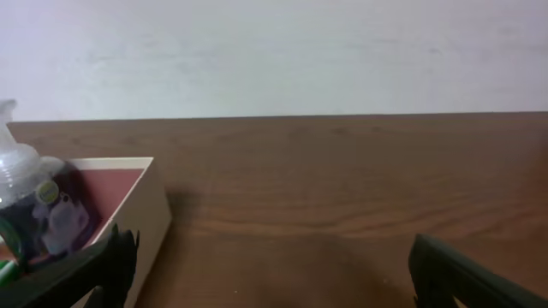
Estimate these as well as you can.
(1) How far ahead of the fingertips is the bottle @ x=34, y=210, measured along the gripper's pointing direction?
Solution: approximately 5.6 inches
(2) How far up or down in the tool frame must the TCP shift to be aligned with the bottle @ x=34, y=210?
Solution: down 3.4 inches
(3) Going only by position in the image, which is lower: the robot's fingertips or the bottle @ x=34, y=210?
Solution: the robot's fingertips
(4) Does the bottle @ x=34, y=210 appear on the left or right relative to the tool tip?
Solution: left
